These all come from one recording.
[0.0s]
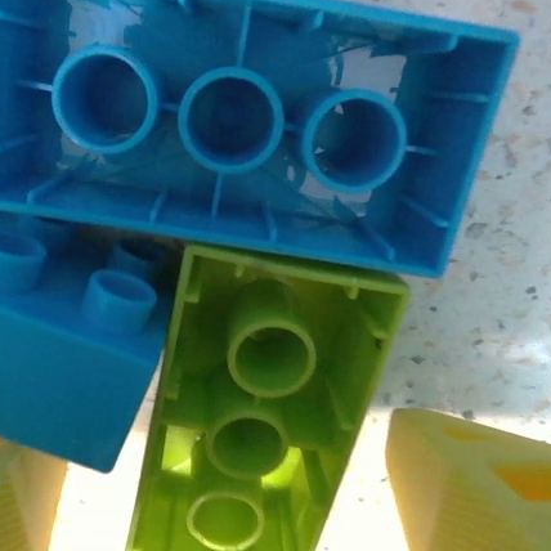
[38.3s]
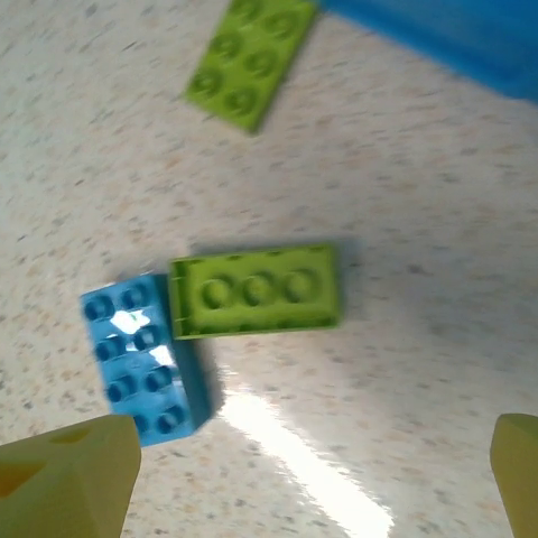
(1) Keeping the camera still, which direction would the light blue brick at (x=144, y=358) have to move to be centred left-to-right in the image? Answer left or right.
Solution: right
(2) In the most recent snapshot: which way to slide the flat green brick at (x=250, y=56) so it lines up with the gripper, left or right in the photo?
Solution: right
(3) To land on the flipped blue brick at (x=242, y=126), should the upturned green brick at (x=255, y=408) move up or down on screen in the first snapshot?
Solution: up
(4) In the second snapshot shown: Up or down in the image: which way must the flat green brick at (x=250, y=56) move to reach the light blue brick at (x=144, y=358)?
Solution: down
